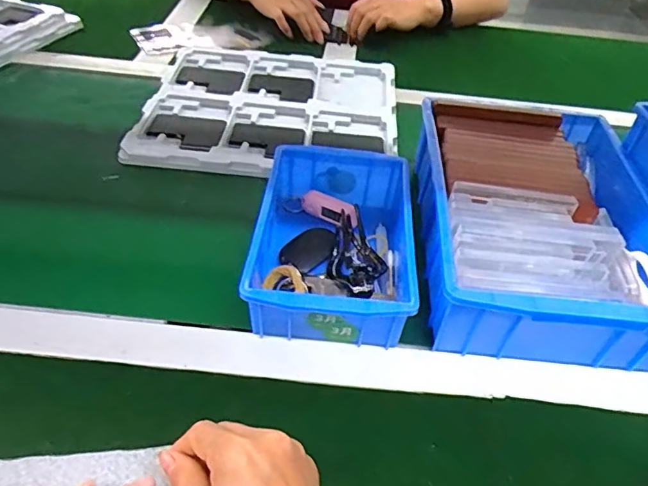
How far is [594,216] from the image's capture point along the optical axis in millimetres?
443

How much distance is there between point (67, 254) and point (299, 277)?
2.155 feet

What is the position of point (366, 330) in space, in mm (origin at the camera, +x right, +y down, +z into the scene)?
(34, 70, 397)

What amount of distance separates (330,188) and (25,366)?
315mm

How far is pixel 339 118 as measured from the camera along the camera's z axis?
0.64 m

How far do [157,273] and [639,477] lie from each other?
2.888ft

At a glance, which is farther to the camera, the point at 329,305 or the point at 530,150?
the point at 530,150

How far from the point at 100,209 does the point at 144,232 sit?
14.06 inches

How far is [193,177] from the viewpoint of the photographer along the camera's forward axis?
56.5 centimetres

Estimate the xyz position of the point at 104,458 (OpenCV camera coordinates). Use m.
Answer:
(-0.146, 0.143, 0.332)

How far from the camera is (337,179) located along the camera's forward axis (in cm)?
51.4

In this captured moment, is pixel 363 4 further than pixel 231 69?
Yes

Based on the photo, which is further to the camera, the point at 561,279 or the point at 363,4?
the point at 363,4

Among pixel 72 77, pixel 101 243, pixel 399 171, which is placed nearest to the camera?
pixel 399 171

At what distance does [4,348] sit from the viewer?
0.39 m

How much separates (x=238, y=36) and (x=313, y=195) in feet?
1.26

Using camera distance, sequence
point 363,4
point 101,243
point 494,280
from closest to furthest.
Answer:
point 494,280 < point 363,4 < point 101,243

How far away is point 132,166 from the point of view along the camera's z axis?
55.7 cm

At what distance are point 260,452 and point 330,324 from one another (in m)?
0.13

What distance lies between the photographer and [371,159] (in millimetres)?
495

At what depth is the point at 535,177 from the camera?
481 millimetres

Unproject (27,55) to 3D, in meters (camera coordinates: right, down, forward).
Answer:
(-0.400, -0.253, 0.680)

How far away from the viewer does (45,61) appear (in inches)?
28.76
